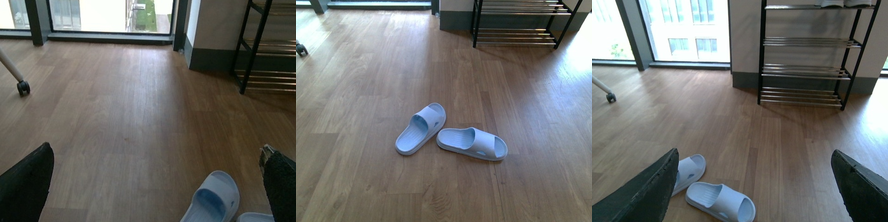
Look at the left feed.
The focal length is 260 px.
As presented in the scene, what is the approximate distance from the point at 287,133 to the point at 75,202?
0.706 meters

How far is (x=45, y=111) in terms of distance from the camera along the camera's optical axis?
3.007ft

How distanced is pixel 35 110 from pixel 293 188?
0.954 meters

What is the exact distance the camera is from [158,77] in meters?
1.168

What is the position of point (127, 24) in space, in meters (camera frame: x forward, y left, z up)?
(1.584, 0.130, 0.551)

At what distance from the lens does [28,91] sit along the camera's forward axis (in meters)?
1.002

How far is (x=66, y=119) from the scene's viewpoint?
2.895 feet

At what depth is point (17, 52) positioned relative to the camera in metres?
1.373

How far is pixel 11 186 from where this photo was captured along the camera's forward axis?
0.072 m

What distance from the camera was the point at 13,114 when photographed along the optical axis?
34.91 inches

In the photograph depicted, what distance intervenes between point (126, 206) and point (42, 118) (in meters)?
0.464

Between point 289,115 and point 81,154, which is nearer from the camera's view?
point 81,154

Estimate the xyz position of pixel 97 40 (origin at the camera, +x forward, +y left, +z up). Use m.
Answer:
(1.519, 0.309, 0.429)

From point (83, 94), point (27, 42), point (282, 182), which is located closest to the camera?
point (282, 182)

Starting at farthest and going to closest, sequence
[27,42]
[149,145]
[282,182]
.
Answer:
[27,42], [149,145], [282,182]

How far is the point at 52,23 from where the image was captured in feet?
5.114

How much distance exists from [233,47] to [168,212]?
0.831m

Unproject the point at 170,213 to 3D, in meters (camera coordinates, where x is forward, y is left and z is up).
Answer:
(0.619, -0.053, -0.245)

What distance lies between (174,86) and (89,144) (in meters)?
0.482

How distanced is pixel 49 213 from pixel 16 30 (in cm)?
142.8

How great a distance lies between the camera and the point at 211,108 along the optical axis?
38.35 inches

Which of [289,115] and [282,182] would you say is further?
[289,115]

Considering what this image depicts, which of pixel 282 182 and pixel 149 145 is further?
pixel 149 145
